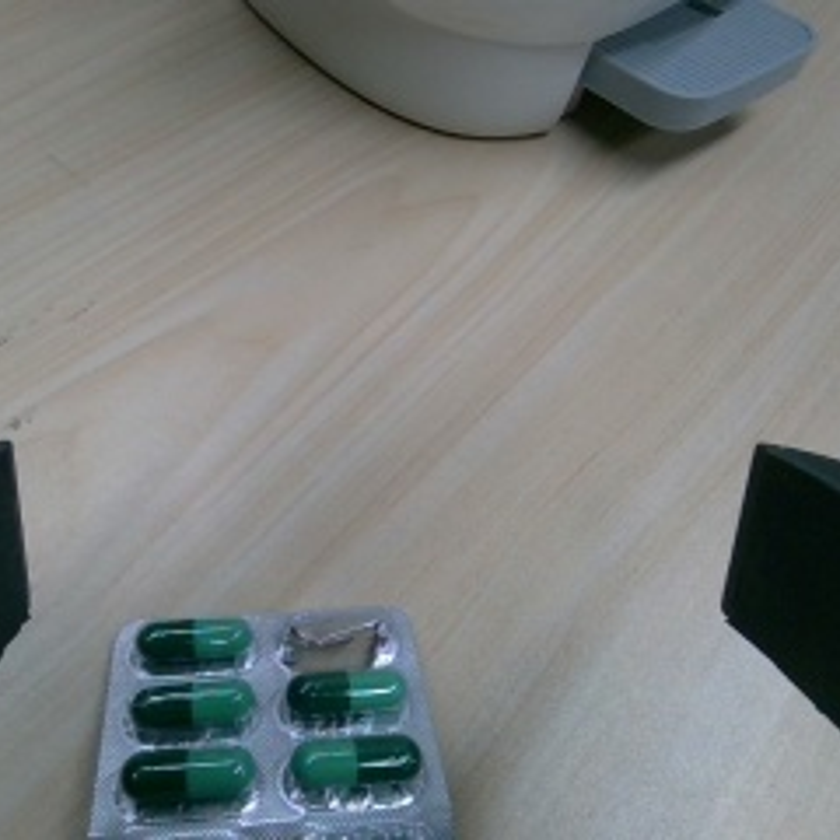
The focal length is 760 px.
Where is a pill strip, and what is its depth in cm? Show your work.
Pixel: (267, 722)
Endpoints: (103, 724), (428, 724)
Span in pixels = 428 - 103 = 325 px
Actual span ~ 5.8 cm
Distance = focal length * actual span / span in pixels = 760 * 5.8 / 325 = 13.6 cm
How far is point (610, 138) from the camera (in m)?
0.243
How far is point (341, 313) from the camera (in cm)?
19.6
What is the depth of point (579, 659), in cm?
15.0
